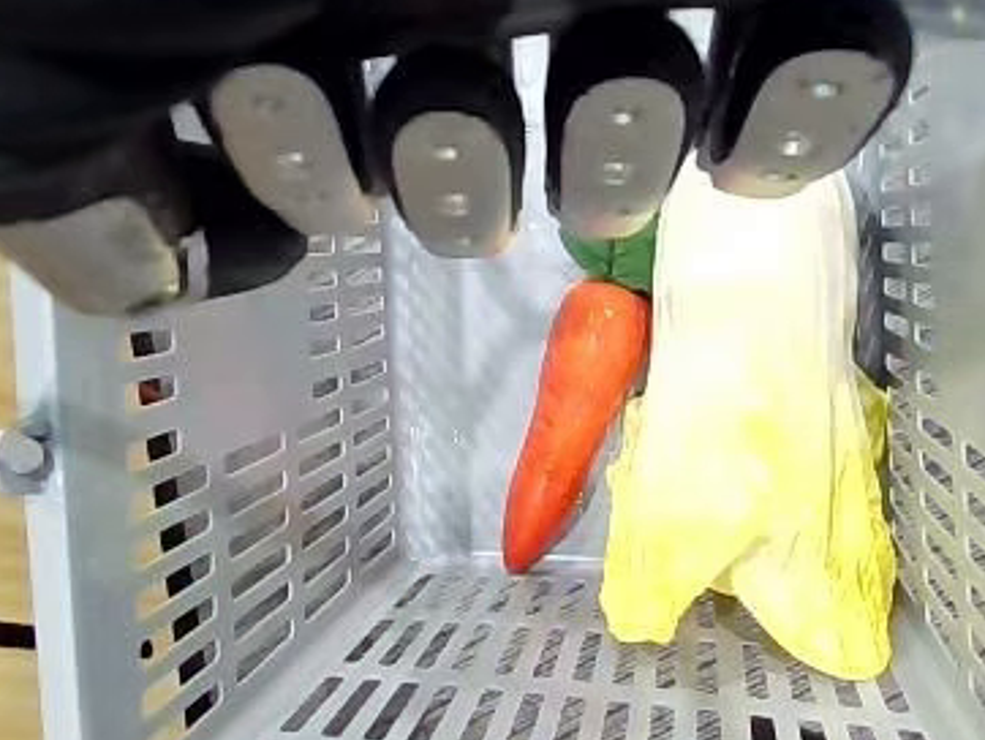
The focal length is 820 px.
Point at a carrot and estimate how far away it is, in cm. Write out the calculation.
Position in the image: (542, 491)
Edges: (535, 562), (613, 287)
Size in the image = sqrt((613 - 535)^2 + (562 - 287)^2) = 286 px
Physical size: about 12.0 cm
Distance from the camera = focal length * physical size / size in the image = 820 * 12.0 / 286 = 34.4 cm
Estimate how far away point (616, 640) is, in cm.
29.2
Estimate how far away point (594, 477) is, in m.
0.336
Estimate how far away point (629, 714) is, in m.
0.256
